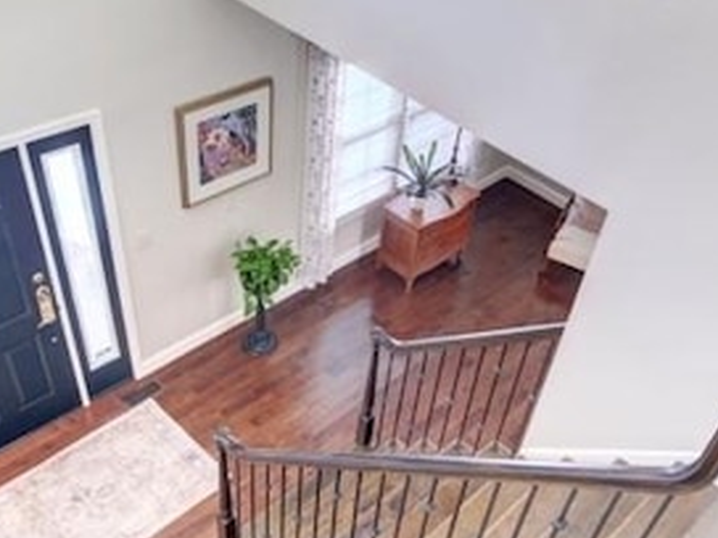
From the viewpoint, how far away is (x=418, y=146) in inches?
259

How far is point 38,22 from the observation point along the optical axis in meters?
3.78

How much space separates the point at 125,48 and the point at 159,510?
2.51 metres

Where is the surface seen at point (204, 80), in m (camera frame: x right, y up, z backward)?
(-0.86, 1.06, -4.60)

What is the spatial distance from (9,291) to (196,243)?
120 centimetres

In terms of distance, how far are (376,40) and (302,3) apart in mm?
509

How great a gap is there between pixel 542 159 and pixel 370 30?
3.22ft

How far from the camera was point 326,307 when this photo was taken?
5.96 m

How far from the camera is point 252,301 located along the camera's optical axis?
18.2 ft

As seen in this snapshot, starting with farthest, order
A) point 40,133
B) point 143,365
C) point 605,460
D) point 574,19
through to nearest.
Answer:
point 143,365, point 40,133, point 605,460, point 574,19

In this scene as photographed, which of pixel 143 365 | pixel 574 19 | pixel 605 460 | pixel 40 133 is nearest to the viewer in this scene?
pixel 574 19

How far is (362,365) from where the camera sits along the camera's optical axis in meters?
5.46

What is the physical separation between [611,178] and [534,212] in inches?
177

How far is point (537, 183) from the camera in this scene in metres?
7.26

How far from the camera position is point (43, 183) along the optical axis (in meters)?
4.21

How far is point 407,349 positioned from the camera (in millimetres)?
3483

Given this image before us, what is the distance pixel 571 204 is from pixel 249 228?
109 inches

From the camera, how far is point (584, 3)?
2590 mm

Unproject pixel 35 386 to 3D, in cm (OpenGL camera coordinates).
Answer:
(-191, -72, -473)

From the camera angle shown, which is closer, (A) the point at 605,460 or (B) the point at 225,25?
(A) the point at 605,460

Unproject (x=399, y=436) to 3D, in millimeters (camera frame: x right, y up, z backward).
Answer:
(279, -1088, -4869)
